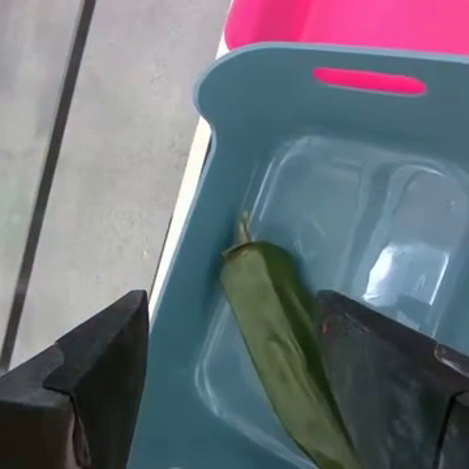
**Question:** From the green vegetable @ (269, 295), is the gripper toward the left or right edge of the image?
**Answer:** left

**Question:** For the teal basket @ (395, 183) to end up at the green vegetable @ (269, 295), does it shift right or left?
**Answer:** left

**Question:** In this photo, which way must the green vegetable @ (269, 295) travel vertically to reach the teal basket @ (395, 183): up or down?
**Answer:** up

